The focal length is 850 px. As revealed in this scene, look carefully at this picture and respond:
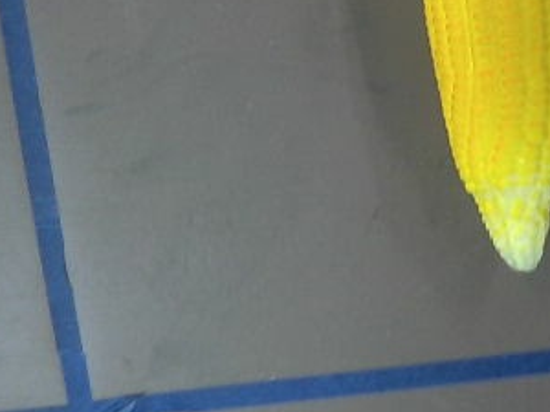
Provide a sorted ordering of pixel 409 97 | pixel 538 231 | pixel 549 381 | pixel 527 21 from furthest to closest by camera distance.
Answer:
pixel 549 381, pixel 409 97, pixel 538 231, pixel 527 21

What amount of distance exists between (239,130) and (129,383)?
0.363 ft

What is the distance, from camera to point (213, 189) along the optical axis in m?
0.327

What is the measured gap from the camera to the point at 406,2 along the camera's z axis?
12.05 inches

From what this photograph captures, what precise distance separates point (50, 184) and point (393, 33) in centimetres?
14.1

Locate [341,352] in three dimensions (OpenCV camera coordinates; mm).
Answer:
(26, 57, 339)

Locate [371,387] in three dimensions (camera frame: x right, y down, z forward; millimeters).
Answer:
(38, 72, 342)

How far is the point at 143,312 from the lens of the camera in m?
0.340

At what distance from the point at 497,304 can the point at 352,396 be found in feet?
0.222

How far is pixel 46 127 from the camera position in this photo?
325mm

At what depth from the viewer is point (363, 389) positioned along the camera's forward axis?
34.2 cm

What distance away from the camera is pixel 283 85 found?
31.6 cm

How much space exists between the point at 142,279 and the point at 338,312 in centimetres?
7.7

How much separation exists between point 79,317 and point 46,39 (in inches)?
4.26

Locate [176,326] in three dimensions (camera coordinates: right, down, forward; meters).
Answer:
(-0.038, 0.047, 0.340)

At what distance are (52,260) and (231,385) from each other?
85 mm

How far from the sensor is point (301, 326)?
0.337m

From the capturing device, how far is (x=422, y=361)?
13.31 inches

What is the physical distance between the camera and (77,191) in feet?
1.082

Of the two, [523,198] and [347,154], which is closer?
[523,198]

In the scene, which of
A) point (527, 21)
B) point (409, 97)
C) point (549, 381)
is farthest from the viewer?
point (549, 381)

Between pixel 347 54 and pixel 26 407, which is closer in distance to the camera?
pixel 347 54
